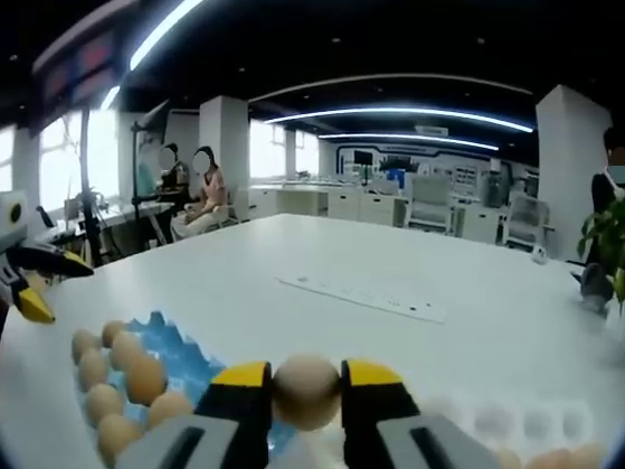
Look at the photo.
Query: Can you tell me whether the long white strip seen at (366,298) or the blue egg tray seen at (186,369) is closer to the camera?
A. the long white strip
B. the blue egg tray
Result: B. the blue egg tray
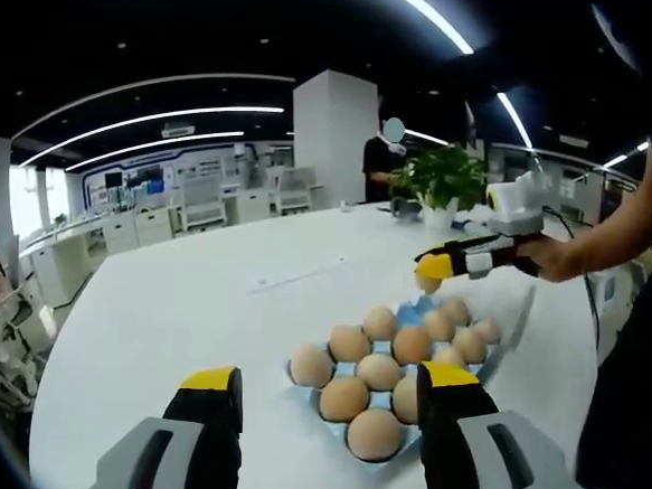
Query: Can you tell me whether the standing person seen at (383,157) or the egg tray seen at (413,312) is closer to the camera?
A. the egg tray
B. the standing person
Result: A. the egg tray
